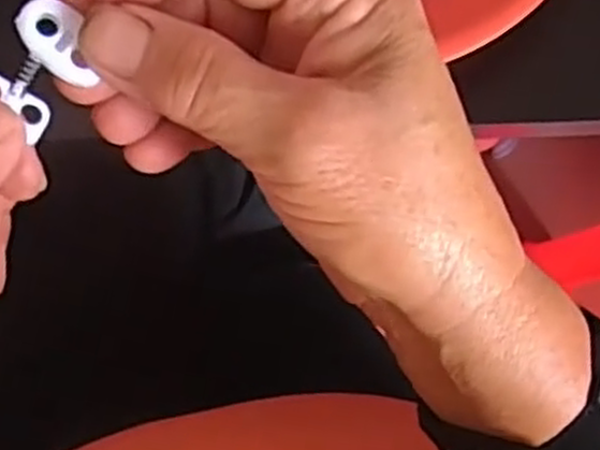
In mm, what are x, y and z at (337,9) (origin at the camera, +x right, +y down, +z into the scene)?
(10, -52, 211)

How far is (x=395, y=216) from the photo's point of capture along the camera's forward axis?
20.4 centimetres

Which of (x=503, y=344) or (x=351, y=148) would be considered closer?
(x=351, y=148)

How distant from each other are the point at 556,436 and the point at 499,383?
2.9cm

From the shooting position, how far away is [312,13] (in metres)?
0.213

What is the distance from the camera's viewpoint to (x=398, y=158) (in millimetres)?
201

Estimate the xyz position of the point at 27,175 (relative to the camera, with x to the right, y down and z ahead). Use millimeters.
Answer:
(-69, -12, 225)

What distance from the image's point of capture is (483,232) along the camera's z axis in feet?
0.703

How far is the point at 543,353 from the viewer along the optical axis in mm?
224

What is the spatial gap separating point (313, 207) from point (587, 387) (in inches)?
3.97

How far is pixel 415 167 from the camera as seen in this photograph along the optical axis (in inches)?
7.98

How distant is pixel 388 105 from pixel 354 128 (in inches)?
0.41

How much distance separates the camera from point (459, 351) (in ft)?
0.734

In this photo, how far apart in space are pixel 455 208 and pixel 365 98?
0.117ft

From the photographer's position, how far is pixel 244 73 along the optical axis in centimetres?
20.2

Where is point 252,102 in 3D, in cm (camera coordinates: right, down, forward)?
(-1.0, -2.8, 20.0)

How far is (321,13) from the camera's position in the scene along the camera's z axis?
21.3 centimetres

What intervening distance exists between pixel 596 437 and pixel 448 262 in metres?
0.080

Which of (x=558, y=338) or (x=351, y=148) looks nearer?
(x=351, y=148)

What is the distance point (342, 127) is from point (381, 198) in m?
0.019
